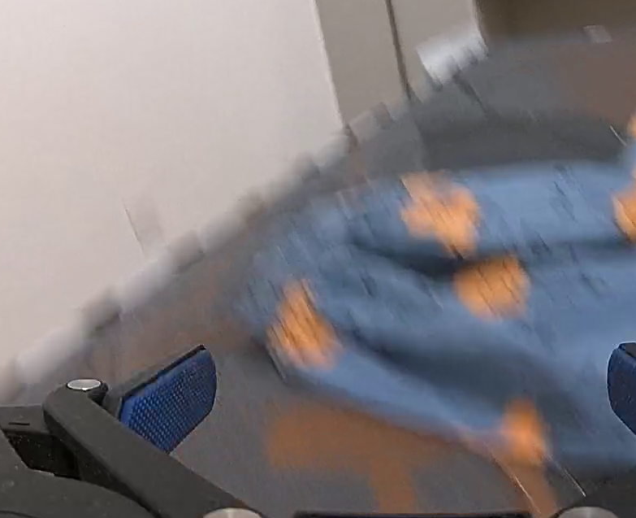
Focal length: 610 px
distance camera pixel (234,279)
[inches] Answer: 18.5 in
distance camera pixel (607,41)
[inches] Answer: 42.0 in
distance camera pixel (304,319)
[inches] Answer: 12.8 in
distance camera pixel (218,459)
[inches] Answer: 10.4 in
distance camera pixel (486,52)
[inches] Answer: 48.0 in
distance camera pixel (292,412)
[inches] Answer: 10.9 in
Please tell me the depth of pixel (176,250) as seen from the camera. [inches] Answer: 62.6 in
